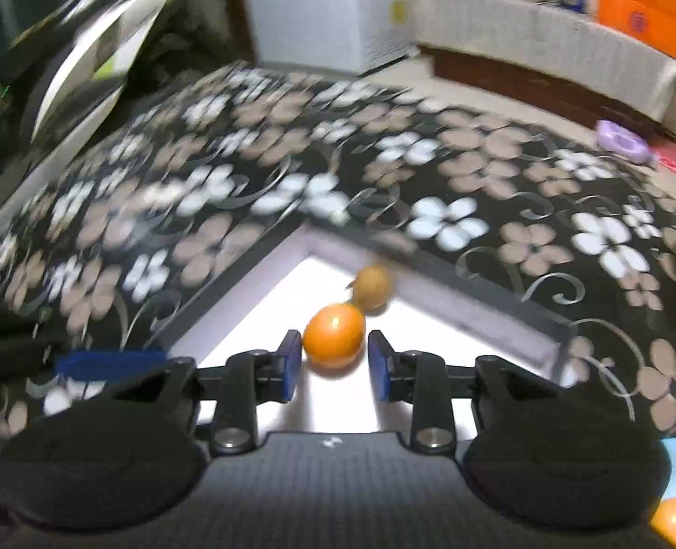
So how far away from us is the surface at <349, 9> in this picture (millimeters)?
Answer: 1280 mm.
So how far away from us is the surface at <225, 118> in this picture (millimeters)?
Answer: 405 mm.
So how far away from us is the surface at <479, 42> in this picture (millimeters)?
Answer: 1219 mm.
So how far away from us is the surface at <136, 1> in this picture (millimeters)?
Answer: 632 mm.
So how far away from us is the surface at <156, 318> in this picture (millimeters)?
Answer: 218 mm.
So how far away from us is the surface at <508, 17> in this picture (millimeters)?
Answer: 1033 mm.
